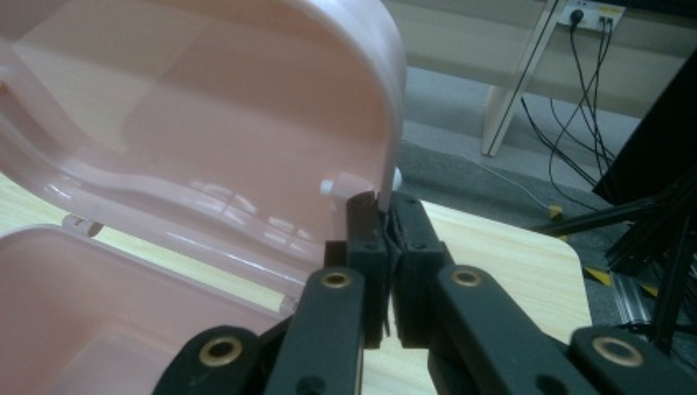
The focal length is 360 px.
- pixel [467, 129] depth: 177.6 centimeters
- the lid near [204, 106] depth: 17.0 centimeters
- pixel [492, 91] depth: 188.2 centimeters
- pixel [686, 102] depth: 96.1 centimeters
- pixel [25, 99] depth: 18.9 centimeters
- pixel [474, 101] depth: 200.6 centimeters
